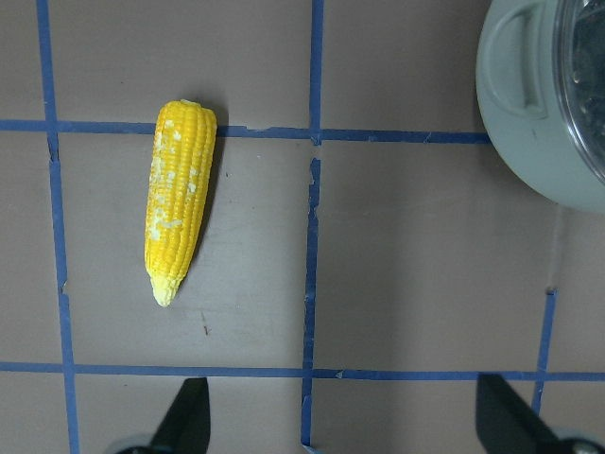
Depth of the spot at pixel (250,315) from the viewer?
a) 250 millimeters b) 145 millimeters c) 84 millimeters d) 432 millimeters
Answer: d)
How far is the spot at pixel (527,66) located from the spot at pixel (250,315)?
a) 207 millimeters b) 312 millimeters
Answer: b)
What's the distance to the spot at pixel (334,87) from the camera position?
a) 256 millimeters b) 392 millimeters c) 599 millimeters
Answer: b)
